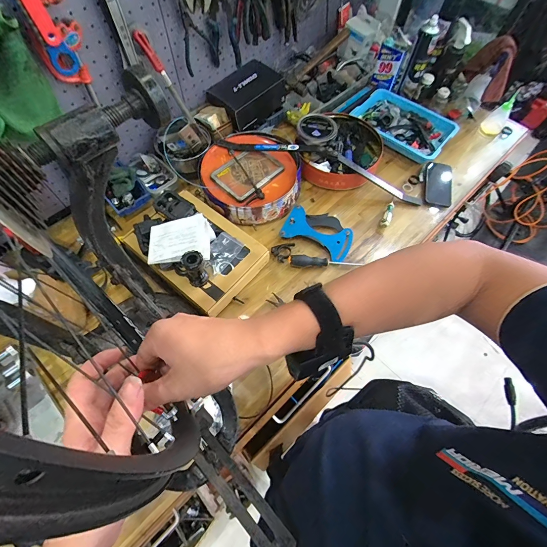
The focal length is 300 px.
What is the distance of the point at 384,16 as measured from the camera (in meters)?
1.162

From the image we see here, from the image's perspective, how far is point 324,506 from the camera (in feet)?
0.920

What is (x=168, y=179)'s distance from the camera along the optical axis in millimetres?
923

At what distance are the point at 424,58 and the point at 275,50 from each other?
0.495 m

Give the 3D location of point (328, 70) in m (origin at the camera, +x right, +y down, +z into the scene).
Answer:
(0.199, -0.741, 1.090)

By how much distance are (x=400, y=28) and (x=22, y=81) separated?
1286 millimetres

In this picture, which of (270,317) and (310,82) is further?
(310,82)

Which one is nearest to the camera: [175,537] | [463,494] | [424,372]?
[463,494]

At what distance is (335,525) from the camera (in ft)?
0.833

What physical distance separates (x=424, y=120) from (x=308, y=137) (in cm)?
45.9

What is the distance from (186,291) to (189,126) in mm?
472

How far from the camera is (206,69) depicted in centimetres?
88.0

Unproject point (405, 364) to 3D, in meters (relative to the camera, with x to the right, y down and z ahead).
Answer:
(0.691, 0.478, 1.566)

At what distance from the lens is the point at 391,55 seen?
0.994 metres

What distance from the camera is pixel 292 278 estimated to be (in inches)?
31.37

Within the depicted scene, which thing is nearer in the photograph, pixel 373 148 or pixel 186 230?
pixel 186 230

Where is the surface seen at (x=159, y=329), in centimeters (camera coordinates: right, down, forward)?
(-10.0, 4.9, 26.0)

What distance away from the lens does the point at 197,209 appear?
2.664ft

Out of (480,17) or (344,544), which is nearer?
(344,544)

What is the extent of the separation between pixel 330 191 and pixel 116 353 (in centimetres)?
81.2

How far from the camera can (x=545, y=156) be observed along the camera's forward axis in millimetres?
1738

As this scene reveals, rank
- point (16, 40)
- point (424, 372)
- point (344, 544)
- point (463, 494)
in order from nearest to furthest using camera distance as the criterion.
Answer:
point (463, 494) → point (344, 544) → point (16, 40) → point (424, 372)

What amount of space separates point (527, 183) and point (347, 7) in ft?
5.298
